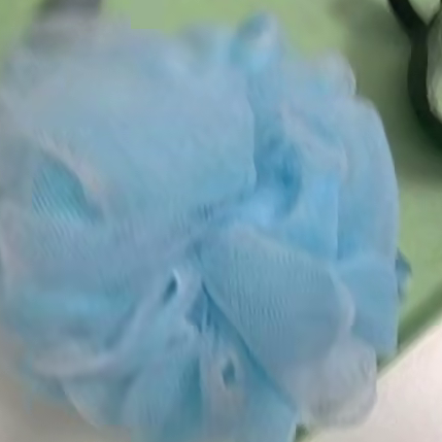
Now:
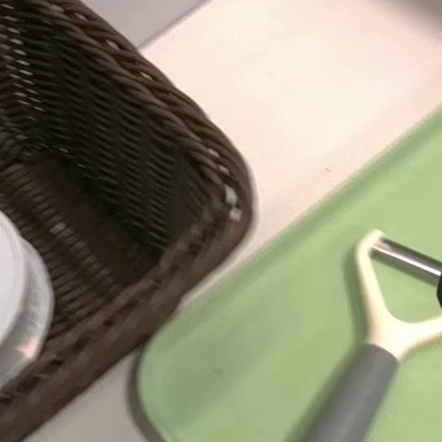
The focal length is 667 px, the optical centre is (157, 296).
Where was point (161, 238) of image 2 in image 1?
out of view
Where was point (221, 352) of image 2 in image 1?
out of view
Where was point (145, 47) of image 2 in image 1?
out of view
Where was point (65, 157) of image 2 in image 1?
out of view
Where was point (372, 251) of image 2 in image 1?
out of view
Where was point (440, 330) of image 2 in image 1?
out of view
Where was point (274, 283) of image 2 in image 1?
out of view
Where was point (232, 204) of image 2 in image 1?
out of view
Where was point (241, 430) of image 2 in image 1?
out of view
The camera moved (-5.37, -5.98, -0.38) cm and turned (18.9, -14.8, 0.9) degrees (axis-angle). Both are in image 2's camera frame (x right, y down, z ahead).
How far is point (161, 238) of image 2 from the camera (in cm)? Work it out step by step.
In image 1: out of view, so can't triangulate
Estimated depth: about 31.8 cm
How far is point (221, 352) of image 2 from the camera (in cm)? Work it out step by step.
In image 1: out of view, so can't triangulate
Estimated depth: about 31.4 cm
